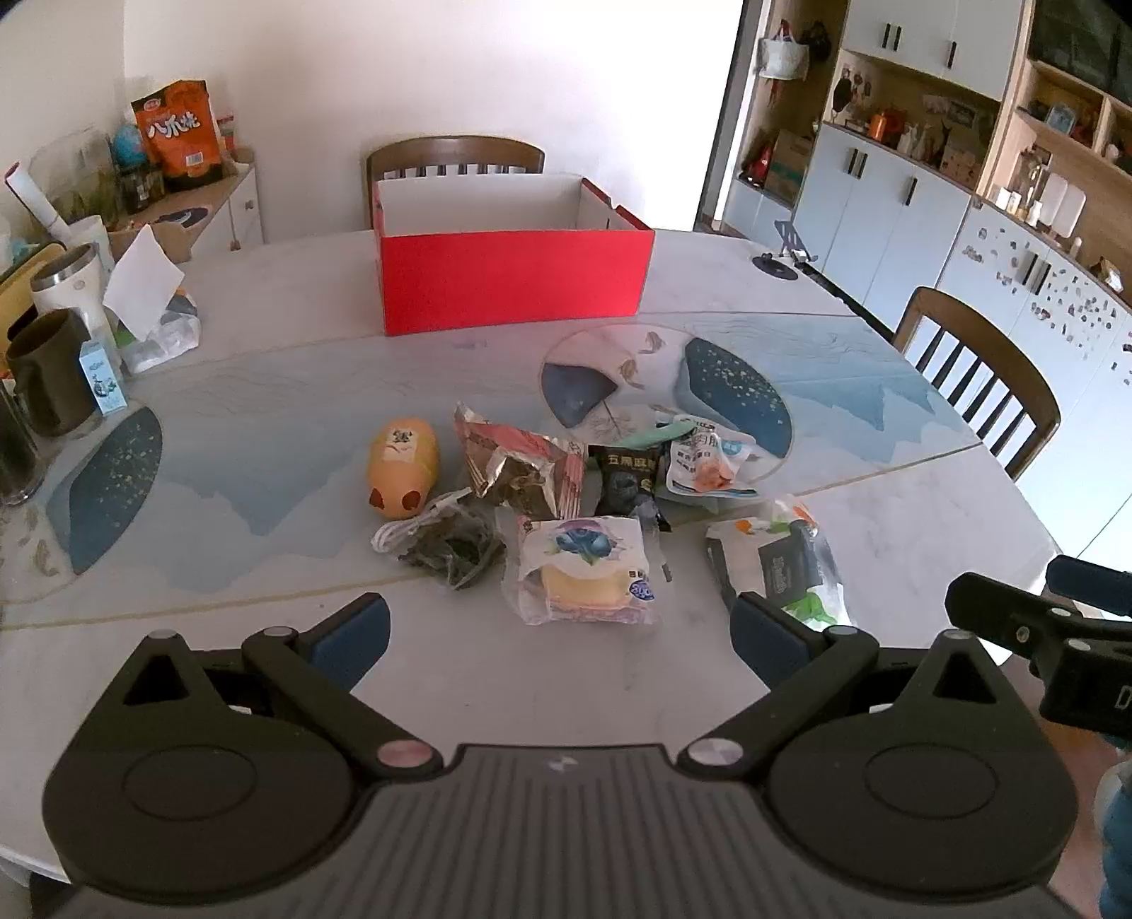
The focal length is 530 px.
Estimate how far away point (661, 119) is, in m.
1.247
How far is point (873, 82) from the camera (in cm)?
187.0
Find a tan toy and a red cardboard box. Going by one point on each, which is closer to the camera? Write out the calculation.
Tan toy: at (402, 454), depth ~ 32.2 cm
Red cardboard box: at (509, 247), depth ~ 46.7 cm
Compare the depths: 32.2 < 46.7
Answer: tan toy
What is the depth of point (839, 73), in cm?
185.1
